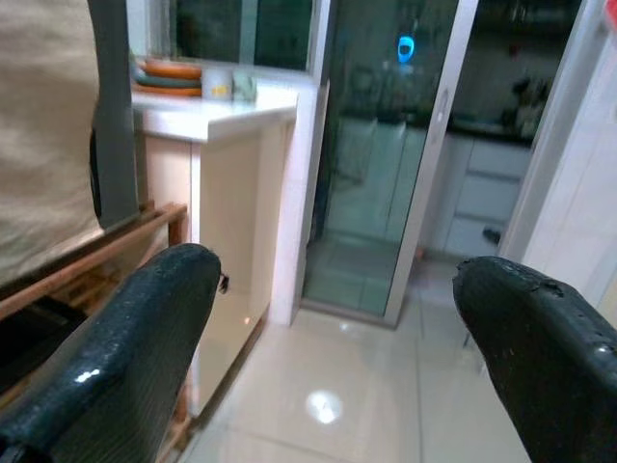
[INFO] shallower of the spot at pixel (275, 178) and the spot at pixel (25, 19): The spot at pixel (25, 19)
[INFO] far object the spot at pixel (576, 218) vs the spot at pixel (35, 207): The spot at pixel (576, 218)
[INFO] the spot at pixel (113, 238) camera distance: 55 centimeters
